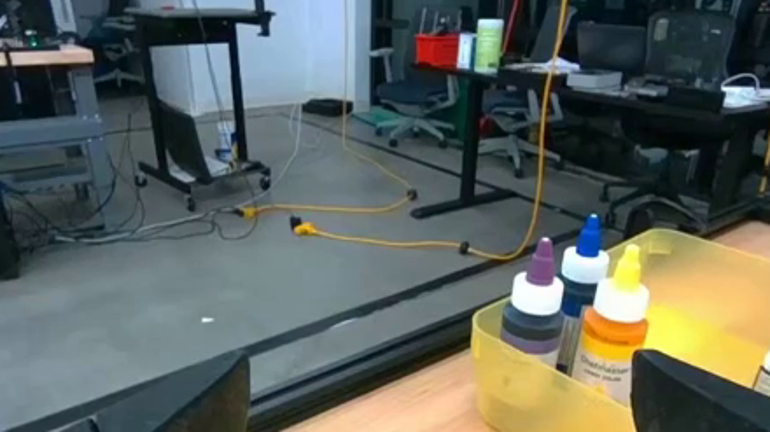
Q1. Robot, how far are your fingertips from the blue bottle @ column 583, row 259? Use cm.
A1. around 26.0 cm

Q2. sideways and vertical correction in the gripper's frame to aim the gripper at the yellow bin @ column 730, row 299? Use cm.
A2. right by 26.2 cm; down by 11.4 cm

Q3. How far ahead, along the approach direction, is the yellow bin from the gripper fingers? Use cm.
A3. around 32.5 cm

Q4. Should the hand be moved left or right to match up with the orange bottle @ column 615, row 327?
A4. right

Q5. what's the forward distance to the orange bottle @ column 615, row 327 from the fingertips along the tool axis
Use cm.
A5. around 17.9 cm

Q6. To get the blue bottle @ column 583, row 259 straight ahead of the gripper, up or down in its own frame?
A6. down

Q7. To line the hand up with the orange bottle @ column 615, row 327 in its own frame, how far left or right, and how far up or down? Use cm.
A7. right by 10.8 cm; down by 7.1 cm

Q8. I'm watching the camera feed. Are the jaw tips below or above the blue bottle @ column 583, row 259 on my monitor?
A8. below

